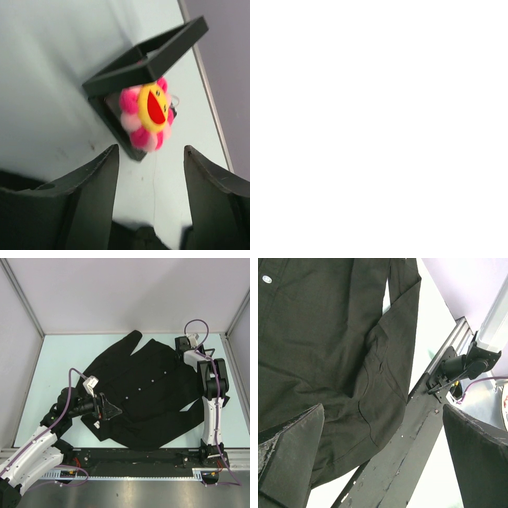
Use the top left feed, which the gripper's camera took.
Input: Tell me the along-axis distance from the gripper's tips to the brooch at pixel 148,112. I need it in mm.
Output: ~25 mm
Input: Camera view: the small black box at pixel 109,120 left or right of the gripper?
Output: Left
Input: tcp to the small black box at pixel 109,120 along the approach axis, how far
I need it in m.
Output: ~0.020 m
